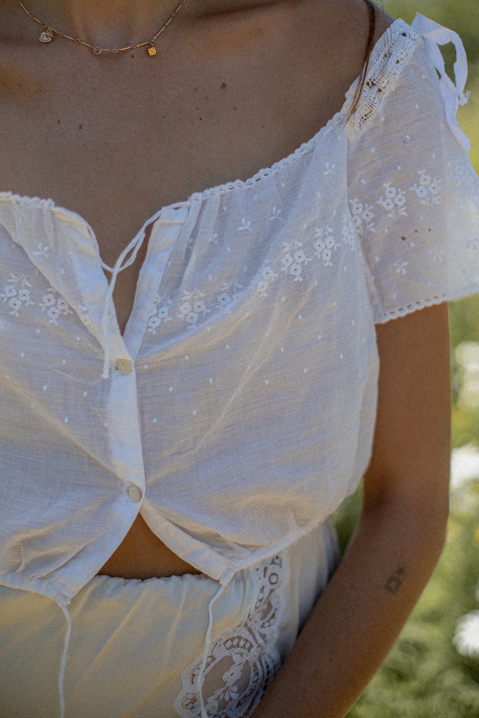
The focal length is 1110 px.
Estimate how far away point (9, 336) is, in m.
0.790
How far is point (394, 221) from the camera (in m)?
0.835
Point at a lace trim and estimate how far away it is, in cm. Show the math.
Location: (383, 73)
Edge pixels: (348, 138), (408, 26)
Size in pixels = sqrt((408 - 348)**2 + (138 - 26)**2) = 127 px
Physical size ~ 9.6 cm
Depth = focal length * physical size / size in pixels = 1110 * 9.6 / 127 = 83.9 cm
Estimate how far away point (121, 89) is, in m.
0.854
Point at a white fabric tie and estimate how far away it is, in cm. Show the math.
Location: (114, 275)
Edge pixels: (103, 377), (159, 210)
Size in pixels = sqrt((159 - 103)**2 + (377 - 210)**2) = 176 px
Physical size ~ 12.4 cm
Depth = focal length * physical size / size in pixels = 1110 * 12.4 / 176 = 78.2 cm
